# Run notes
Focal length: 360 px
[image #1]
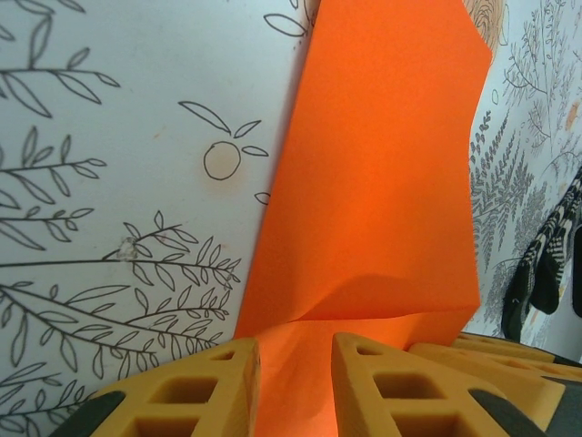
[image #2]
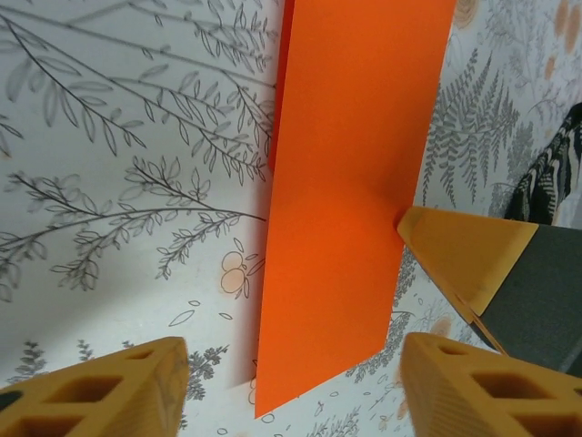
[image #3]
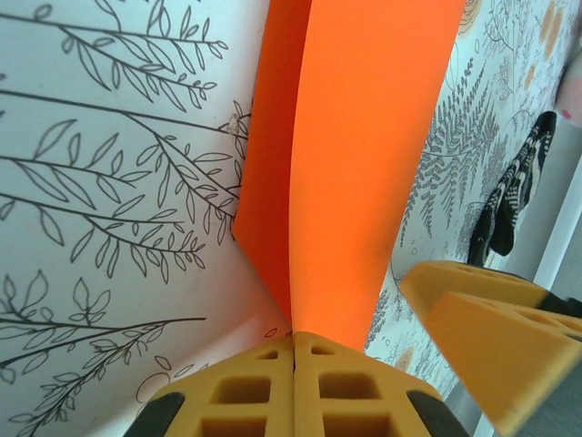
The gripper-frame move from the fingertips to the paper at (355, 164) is 2 centimeters to the right, 4 centimeters up and 5 centimeters forward.
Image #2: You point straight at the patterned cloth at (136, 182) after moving 5 centimeters to the left and 4 centimeters up.
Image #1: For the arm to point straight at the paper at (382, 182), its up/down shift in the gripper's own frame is 3 centimeters up.
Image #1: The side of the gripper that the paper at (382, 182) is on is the right.
